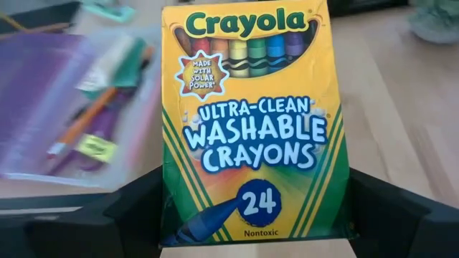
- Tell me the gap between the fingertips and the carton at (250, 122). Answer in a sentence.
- From the fingertips, the distance to the carton at (250, 122) comes to 3.2 centimetres.
